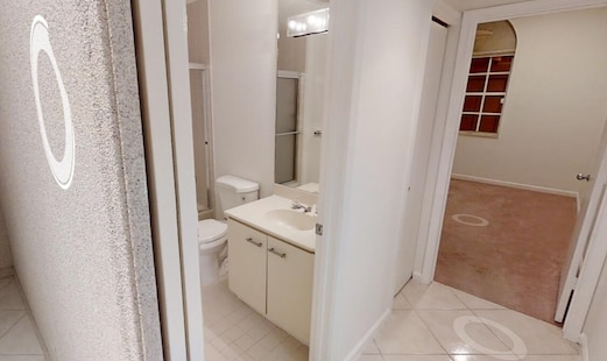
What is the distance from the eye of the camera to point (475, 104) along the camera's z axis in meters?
5.20

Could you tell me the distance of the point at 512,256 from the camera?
2.88 m

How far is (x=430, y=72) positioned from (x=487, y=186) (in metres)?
4.05

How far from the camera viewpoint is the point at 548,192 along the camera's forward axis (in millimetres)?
4683

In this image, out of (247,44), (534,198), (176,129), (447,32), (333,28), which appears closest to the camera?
(176,129)

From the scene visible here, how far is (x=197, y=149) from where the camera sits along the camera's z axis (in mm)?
3042

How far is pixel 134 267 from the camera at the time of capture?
18.6 inches

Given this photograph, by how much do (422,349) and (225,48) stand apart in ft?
8.82

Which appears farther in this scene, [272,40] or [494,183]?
[494,183]

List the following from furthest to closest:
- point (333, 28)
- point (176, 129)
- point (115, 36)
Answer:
point (333, 28)
point (176, 129)
point (115, 36)

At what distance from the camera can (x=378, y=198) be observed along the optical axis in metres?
1.58

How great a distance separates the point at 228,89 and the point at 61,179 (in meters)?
2.14

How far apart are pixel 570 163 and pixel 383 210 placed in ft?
15.0

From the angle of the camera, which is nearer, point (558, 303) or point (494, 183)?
point (558, 303)

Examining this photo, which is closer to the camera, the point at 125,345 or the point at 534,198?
the point at 125,345

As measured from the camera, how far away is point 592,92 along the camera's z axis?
4.10m

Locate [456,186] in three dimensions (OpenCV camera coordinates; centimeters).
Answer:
(266, 10, 508)

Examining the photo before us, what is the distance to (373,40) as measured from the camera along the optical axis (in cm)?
122

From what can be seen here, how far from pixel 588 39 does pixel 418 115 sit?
14.0 ft

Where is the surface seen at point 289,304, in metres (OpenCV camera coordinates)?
(-0.08, 0.73, 1.77)

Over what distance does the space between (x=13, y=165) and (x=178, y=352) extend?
94 centimetres

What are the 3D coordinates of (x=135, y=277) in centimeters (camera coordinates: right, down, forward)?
(-27, 15, 48)

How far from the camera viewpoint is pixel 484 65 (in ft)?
16.3
